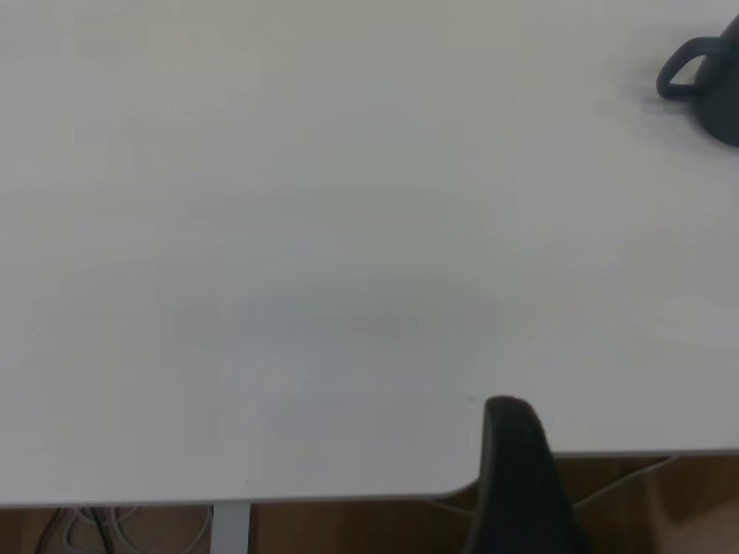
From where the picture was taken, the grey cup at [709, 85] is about 53.6cm away.
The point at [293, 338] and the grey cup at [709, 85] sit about 36.2cm from each other.
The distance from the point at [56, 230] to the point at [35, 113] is 10.9cm.
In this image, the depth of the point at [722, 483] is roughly 118.5cm.
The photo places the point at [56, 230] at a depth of 52.0cm.
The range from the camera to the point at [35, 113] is 56.1cm.
